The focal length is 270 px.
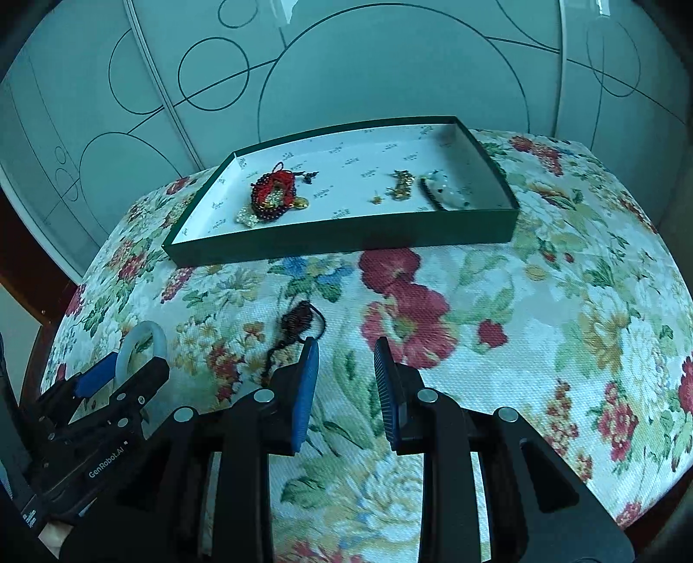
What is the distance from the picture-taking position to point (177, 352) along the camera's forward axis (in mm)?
190

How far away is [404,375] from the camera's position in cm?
9.2

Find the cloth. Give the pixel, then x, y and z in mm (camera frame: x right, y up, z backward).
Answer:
(562, 303), at (160, -18, -150)

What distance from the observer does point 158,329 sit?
163 millimetres

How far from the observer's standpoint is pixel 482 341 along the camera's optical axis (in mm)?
150

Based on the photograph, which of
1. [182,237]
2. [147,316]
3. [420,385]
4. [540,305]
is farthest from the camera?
[182,237]

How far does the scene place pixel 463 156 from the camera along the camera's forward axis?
0.278 m

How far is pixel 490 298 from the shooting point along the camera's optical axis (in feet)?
0.549

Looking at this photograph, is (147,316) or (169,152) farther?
(169,152)

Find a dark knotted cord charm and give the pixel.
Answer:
[299,322]

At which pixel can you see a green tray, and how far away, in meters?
[347, 234], 0.203 meters

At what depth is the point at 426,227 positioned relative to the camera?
0.189 m

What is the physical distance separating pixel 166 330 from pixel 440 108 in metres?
0.487

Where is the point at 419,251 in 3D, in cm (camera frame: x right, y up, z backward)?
(5.7, 2.2, -20.5)

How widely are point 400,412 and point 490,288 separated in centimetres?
13.6

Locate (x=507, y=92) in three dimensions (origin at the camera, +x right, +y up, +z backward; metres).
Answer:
(0.271, 0.315, -0.306)

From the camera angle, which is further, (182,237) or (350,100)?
(350,100)

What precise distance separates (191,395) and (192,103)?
0.498 metres

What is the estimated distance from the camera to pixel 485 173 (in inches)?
8.88

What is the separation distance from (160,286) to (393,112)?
424mm
